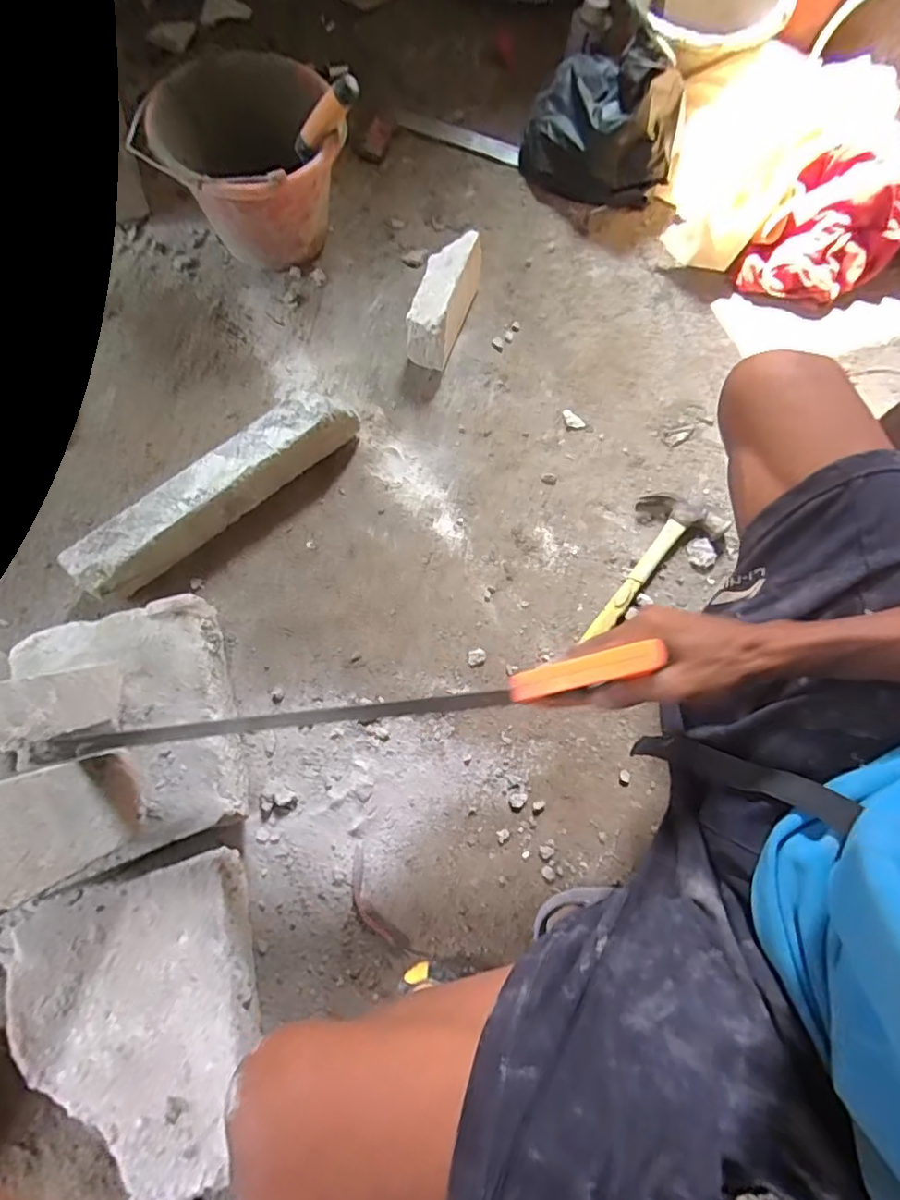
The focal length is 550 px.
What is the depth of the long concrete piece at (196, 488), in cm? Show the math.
Edges: (76, 587), (343, 405)
Real size ≈ 40.7 cm
Size in pixels = √((343 − 76)² + (587 − 405)²) = 323 px
Distance from the camera = focal length × real size ÷ size in pixels = 550 × 40.7 ÷ 323 = 69.3 cm
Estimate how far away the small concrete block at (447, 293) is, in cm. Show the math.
Edges: (471, 230), (418, 367)
Real size ≈ 21.1 cm
Size in pixels = √((471 − 418)² + (367 − 230)²) = 147 px
Distance from the camera = focal length × real size ÷ size in pixels = 550 × 21.1 ÷ 147 = 78.9 cm
